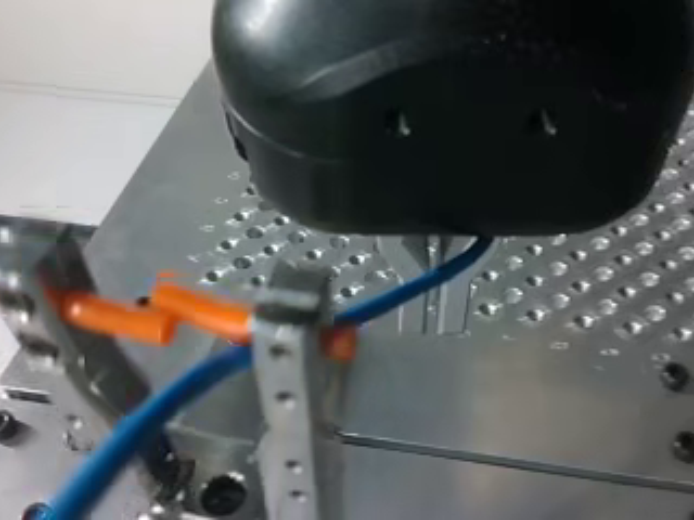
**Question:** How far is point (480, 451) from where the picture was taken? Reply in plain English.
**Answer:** The distance from the camera to point (480, 451) is 231 millimetres.

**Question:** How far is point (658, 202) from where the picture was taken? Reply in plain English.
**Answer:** The distance from the camera to point (658, 202) is 324 millimetres.

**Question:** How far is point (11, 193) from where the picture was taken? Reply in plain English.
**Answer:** The distance from the camera to point (11, 193) is 1404 millimetres.

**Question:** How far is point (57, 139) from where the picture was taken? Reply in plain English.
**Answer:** The distance from the camera to point (57, 139) is 1532 millimetres.

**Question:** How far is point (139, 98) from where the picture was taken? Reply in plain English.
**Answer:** The distance from the camera to point (139, 98) is 1625 millimetres.

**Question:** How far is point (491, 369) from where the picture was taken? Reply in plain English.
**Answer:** The distance from the camera to point (491, 369) is 255 millimetres.

